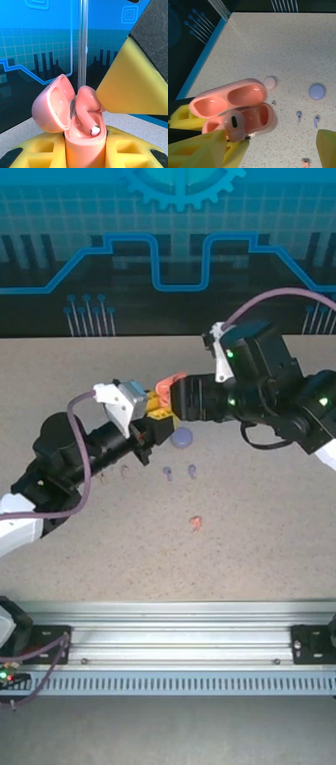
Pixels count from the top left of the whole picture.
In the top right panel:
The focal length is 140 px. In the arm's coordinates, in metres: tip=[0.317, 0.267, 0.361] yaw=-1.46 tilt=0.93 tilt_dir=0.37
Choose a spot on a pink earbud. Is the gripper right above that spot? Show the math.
Pink earbud: at (234, 124)
Spot straight below the gripper: (310, 144)
Gap right in the picture ≈ -0.028 m
Gap up in the picture ≈ 0.009 m
Picture right, in the arm's axes = (cos(yaw), sin(yaw)) = (cos(-1.46), sin(-1.46)) = (0.111, -0.994)
Picture up, in the arm's axes = (-sin(yaw), cos(yaw)) = (0.994, 0.111)
Move = gap right × picture right + gap up × picture up = -0.028 × (0.111, -0.994) + 0.009 × (0.994, 0.111) = (0.006, 0.029) m
Target = tip + move = (0.317, 0.267) + (0.006, 0.029) = (0.323, 0.296) m
Distance to move = √(0.006² + 0.029²) = 0.030 m
Lined up (within 0.02 m)? 0.030 ≥ 0.02, so no
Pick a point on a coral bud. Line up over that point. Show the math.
Coral bud: at (306, 162)
Spot straight below the gripper: (310, 144)
Gap right in the picture ≈ -0.017 m
Gap up in the picture ≈ -0.044 m
Picture right, in the arm's axes = (cos(yaw), sin(yaw)) = (cos(-1.46), sin(-1.46)) = (0.111, -0.994)
Picture up, in the arm's axes = (-sin(yaw), cos(yaw)) = (0.994, 0.111)
Move = gap right × picture right + gap up × picture up = -0.017 × (0.111, -0.994) + (-0.044) × (0.994, 0.111) = (-0.046, 0.012) m
Target = tip + move = (0.317, 0.267) + (-0.046, 0.012) = (0.271, 0.279) m
Distance to move = √((-0.046)² + 0.012²) = 0.048 m
Lined up before moving (within 0.02 m)? 0.048 ≥ 0.02, so no
